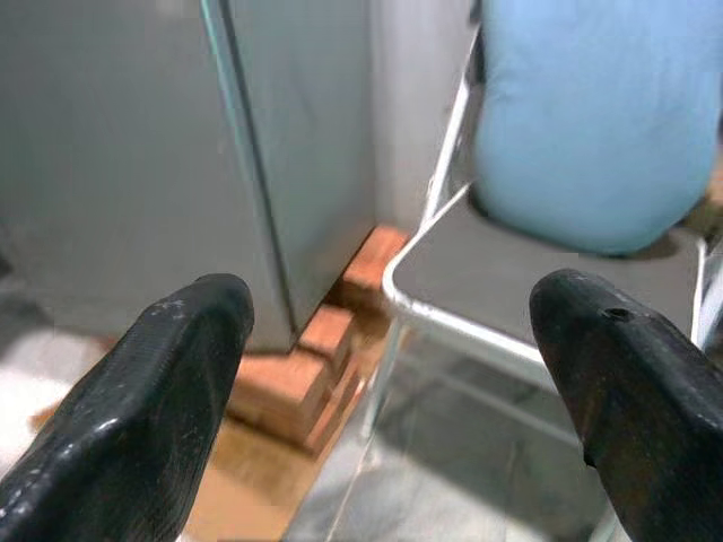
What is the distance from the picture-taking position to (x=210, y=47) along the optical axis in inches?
19.68

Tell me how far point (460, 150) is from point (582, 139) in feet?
0.70

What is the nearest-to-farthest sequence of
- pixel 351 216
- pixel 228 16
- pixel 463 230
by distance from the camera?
1. pixel 228 16
2. pixel 463 230
3. pixel 351 216

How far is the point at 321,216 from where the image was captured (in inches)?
32.89

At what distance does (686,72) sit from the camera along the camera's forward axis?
547 mm

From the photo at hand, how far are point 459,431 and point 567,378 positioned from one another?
2.933 feet

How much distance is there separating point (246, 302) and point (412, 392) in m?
0.93

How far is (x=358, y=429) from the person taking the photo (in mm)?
935

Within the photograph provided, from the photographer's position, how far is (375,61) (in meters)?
0.89

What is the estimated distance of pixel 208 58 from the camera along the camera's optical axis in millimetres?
486

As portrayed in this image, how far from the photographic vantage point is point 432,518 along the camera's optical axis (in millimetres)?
804

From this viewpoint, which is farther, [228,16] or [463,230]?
[463,230]

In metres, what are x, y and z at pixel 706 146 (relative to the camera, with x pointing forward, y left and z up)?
(0.558, -0.422, 0.153)

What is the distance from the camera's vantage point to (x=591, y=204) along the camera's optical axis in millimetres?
628

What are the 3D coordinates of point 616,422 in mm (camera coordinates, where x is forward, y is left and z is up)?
(72, -40, -24)

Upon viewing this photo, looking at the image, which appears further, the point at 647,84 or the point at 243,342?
the point at 647,84

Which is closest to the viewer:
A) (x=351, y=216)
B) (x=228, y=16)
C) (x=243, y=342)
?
(x=243, y=342)

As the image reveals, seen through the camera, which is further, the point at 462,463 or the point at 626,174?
the point at 462,463

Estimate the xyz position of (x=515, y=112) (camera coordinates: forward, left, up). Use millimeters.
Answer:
(659, -219, 228)

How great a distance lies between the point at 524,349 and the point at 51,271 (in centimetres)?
84.7

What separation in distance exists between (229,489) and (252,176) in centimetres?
59.7

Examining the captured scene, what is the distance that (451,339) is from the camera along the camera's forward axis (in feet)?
1.92

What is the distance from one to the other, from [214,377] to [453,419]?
0.93m
